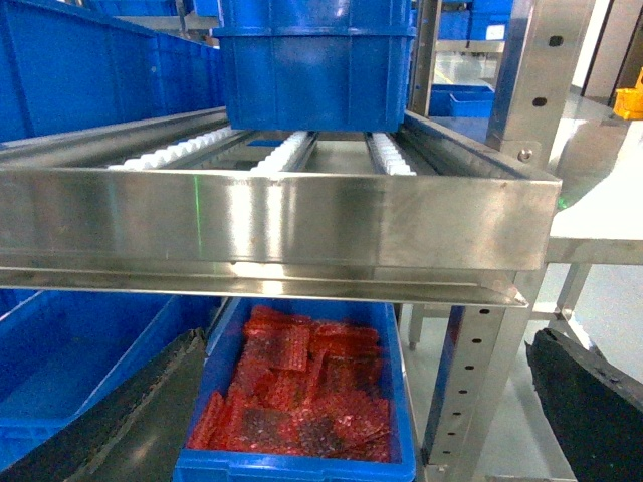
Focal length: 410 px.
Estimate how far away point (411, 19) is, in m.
0.675
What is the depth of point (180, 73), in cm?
82.9
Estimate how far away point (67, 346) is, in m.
0.974
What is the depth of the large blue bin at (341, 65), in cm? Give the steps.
True size ≈ 31.6 cm
Endpoints: (224, 65), (408, 65)
Size in the image = 408 − 224 = 184 px
Depth = focal length × true size / size in the image = 410 × 31.6 / 184 = 70.4 cm
